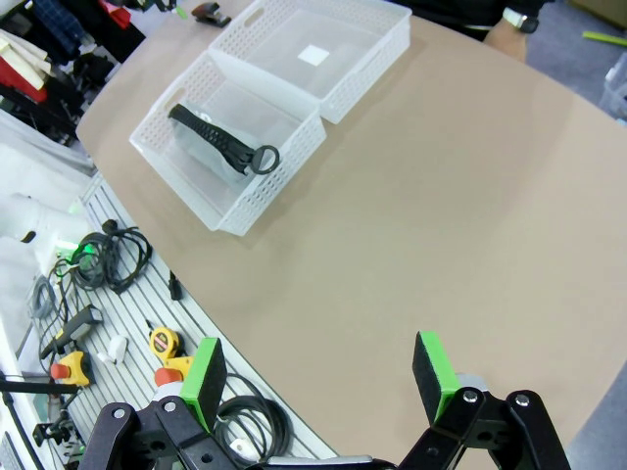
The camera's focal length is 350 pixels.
How much farther away does pixel 306,87 sit than pixel 320,285? Give it in cm. Leave out the unit. 9.3
Hey, which is nearer the camera, pixel 133,301 or pixel 386,196? pixel 386,196
Measure pixel 282,372 to pixel 320,285, straight line. Give it in cm. Leave out the unit. 12.3
